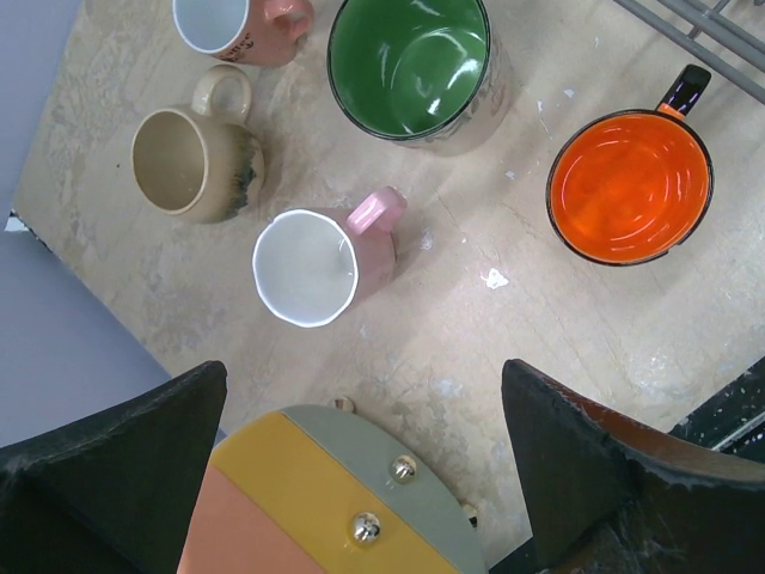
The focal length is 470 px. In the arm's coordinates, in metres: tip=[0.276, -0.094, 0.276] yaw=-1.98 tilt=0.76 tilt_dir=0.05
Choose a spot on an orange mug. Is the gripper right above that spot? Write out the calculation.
Orange mug: pixel (630, 182)
Spot straight below the gripper: (497, 274)
Gap right in the image ≈ 0.094 m
Gap up in the image ≈ 0.073 m
Image right, in the arm's axes = (cos(yaw), sin(yaw)) = (cos(-1.98), sin(-1.98)) = (-0.398, -0.917)
Image up, in the arm's axes = (-sin(yaw), cos(yaw)) = (0.917, -0.398)
Move = gap right × image right + gap up × image up = 0.094 × (-0.398, -0.917) + 0.073 × (0.917, -0.398) = (0.030, -0.115) m
Target = tip + move = (0.276, -0.094) + (0.030, -0.115) = (0.306, -0.209) m
Length of the move = √(0.030² + (-0.115)²) = 0.119 m
Lined up (within 0.02 m)? 0.119 ≥ 0.02, so no
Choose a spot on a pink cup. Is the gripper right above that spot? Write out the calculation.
Pink cup: pixel (319, 260)
Spot straight below the gripper: (497, 274)
Gap right in the image ≈ -0.147 m
Gap up in the image ≈ 0.009 m
Image right, in the arm's axes = (cos(yaw), sin(yaw)) = (cos(-1.98), sin(-1.98)) = (-0.398, -0.917)
Image up, in the arm's axes = (-sin(yaw), cos(yaw)) = (0.917, -0.398)
Move = gap right × image right + gap up × image up = -0.147 × (-0.398, -0.917) + 0.009 × (0.917, -0.398) = (0.067, 0.131) m
Target = tip + move = (0.276, -0.094) + (0.067, 0.131) = (0.343, 0.037) m
Length of the move = √(0.067² + 0.131²) = 0.147 m
Lined up (within 0.02 m)? 0.147 ≥ 0.02, so no
